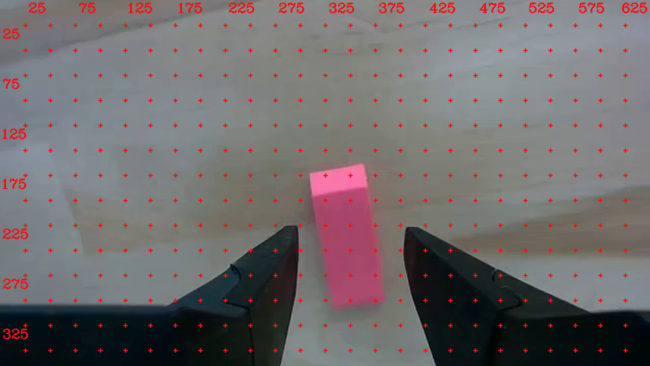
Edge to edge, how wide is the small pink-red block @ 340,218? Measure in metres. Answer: 0.020 m.
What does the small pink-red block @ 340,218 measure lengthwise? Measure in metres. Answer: 0.050 m.
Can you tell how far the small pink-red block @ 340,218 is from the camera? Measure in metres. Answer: 0.112 m.
